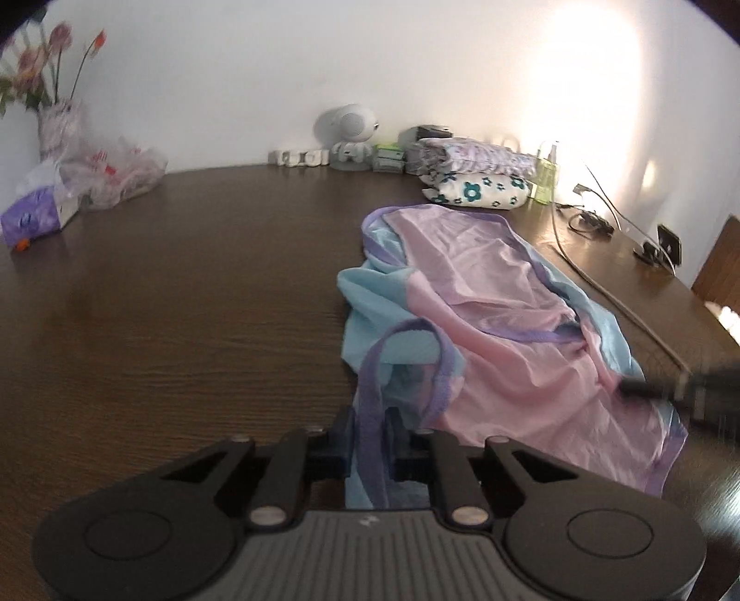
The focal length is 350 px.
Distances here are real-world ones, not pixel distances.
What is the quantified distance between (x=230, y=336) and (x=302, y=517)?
0.594ft

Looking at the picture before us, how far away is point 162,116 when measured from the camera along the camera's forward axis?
0.531m

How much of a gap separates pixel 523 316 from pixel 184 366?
0.240m

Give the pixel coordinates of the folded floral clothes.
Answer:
(477, 187)

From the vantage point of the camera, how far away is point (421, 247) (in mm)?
330

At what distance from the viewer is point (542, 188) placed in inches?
23.16

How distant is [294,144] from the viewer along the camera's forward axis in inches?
24.87

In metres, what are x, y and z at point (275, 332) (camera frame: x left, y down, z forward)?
(0.065, -0.001, 0.225)

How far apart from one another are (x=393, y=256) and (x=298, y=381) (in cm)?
16.7

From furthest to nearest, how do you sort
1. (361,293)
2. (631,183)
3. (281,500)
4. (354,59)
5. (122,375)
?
(631,183) > (354,59) > (361,293) > (122,375) > (281,500)

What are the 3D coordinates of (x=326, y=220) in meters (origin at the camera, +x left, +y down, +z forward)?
(0.054, -0.135, 0.388)

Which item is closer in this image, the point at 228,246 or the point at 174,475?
the point at 174,475

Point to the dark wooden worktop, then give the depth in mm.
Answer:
[185,287], 260 mm

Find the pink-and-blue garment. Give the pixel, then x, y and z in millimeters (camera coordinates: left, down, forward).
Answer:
[500,324], at (-92, -8, 237)

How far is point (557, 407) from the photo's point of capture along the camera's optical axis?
17.8cm

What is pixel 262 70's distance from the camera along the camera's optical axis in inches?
20.29

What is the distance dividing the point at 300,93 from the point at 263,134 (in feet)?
0.382

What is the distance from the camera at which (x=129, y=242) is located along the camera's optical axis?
32.9 cm

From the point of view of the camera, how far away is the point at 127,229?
0.359 m

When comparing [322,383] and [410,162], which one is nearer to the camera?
[322,383]
